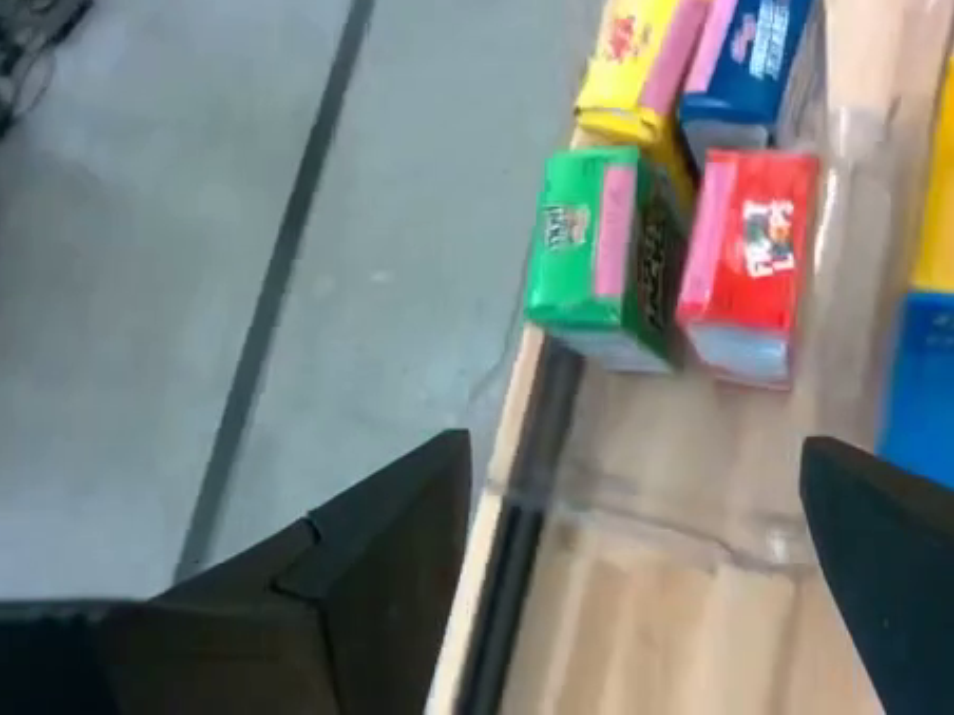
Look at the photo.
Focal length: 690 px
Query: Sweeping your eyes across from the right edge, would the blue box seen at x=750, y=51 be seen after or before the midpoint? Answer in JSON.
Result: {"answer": "before"}
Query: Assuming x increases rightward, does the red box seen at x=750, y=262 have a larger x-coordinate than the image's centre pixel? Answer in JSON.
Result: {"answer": "yes"}
